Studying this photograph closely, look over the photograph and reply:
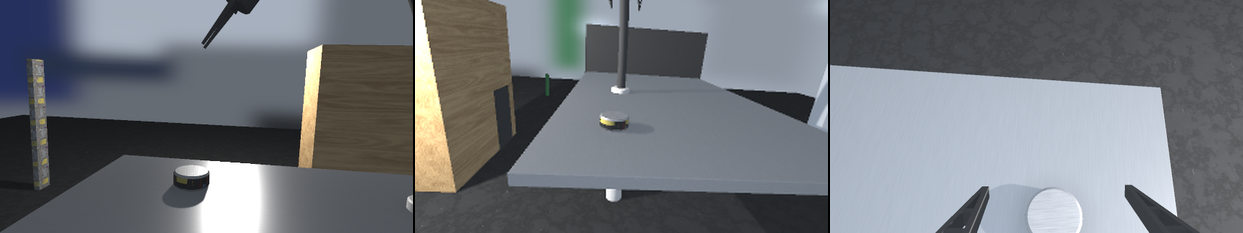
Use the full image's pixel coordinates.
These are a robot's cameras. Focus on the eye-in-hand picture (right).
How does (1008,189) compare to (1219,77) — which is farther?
(1219,77)

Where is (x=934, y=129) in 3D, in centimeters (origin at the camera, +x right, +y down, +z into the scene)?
(-18.5, 2.4, 50.5)

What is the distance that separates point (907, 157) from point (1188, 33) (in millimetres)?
1453

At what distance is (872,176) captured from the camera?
1.534 ft

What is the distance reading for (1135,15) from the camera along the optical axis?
4.823 ft

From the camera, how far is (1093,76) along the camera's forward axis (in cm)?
130.0

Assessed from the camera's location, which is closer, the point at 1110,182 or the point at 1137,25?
the point at 1110,182

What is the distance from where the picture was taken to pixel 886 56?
1359 millimetres

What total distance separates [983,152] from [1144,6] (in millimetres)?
1384

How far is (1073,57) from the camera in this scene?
1349 mm

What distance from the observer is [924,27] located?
4.721 feet

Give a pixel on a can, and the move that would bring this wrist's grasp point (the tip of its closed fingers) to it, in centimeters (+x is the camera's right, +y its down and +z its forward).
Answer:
[1053,212], offset (1.5, 10.3, 26.6)

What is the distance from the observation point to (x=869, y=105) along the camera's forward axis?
0.527 metres

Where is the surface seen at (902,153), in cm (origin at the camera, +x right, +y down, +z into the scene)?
(-23.5, 6.5, 48.5)

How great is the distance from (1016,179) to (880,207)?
222mm

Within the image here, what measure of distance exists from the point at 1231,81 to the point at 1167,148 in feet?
3.507

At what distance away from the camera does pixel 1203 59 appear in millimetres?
1340

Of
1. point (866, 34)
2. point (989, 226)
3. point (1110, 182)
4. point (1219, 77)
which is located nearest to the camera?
point (989, 226)
